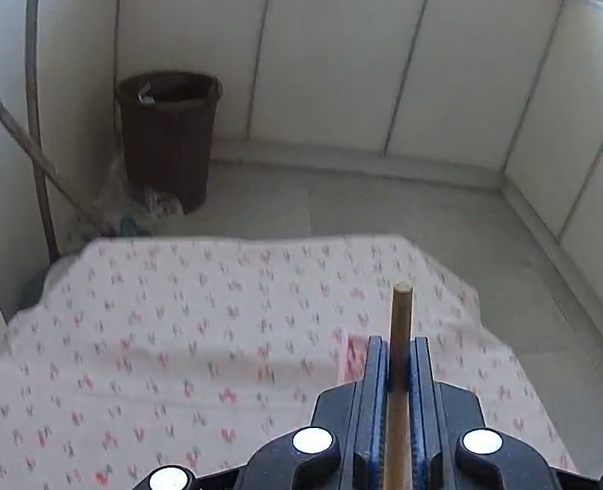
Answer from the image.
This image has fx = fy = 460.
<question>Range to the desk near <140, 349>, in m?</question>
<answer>Estimated at 0.47 m.</answer>
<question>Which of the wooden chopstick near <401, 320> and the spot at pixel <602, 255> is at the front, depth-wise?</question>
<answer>The wooden chopstick near <401, 320>, by the look of it.</answer>
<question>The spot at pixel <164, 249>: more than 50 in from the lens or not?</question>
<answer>no</answer>
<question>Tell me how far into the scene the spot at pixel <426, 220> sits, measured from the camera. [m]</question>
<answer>It's roughly 1.27 m from the lens.</answer>
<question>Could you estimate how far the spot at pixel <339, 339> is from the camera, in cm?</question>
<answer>It's roughly 52 cm from the lens.</answer>
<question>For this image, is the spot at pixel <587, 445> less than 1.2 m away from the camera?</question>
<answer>yes</answer>
